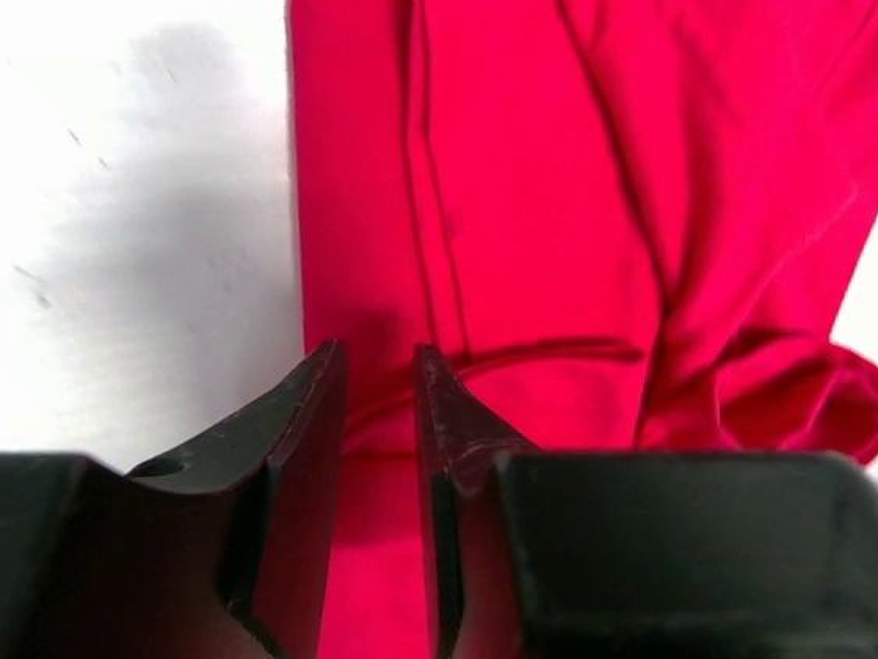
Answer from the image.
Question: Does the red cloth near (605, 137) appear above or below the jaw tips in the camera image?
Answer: above

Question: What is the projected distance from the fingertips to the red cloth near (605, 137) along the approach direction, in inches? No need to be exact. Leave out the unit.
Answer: 2

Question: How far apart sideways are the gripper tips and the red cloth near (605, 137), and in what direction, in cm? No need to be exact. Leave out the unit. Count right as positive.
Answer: 6

